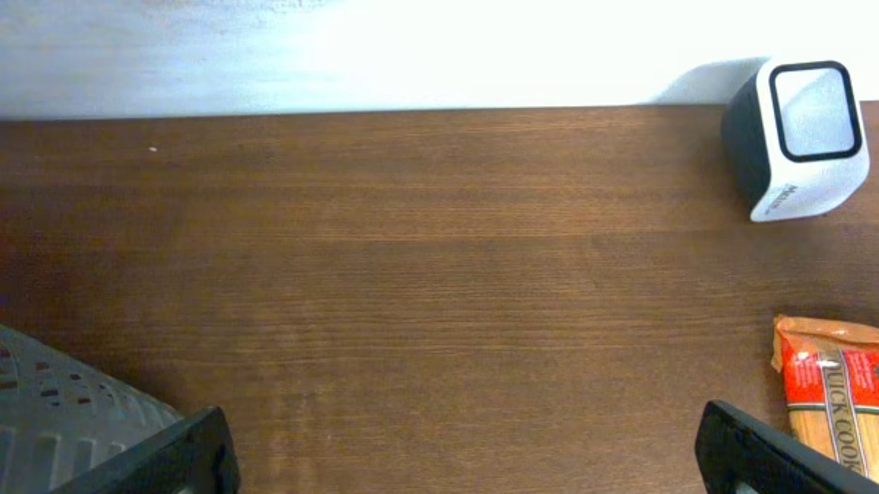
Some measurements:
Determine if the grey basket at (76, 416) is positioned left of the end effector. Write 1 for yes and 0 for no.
1
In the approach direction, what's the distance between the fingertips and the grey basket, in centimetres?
About 9.3 centimetres.
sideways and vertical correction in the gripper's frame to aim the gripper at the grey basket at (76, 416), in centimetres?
Left 18.2 centimetres, down 8.7 centimetres.
